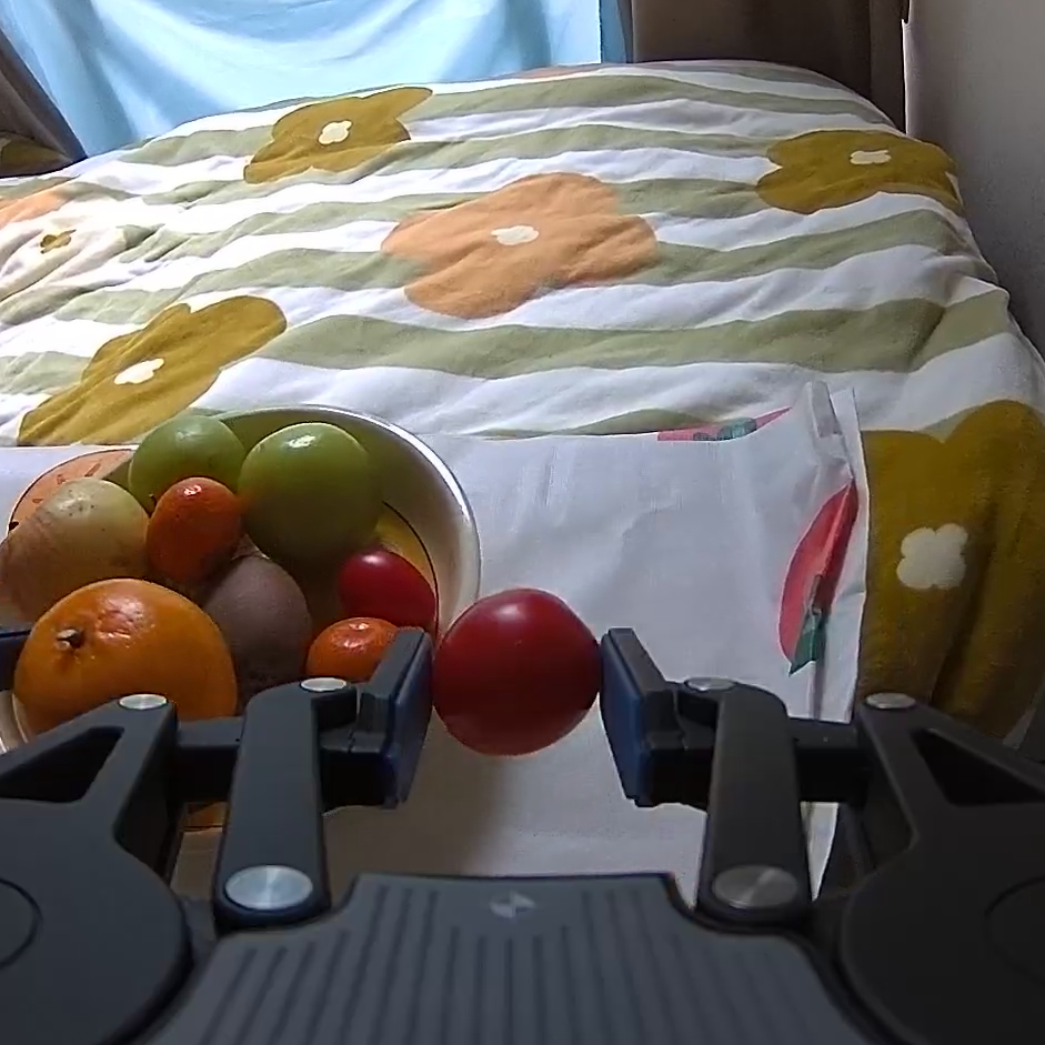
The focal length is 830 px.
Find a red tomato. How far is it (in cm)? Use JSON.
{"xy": [519, 669], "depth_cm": 13.2}
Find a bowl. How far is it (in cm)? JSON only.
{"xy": [426, 518], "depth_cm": 31.0}
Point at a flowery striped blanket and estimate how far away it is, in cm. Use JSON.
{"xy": [618, 248], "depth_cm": 80.9}
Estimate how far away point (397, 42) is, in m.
1.46
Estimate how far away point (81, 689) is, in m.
0.17
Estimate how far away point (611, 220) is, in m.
0.85
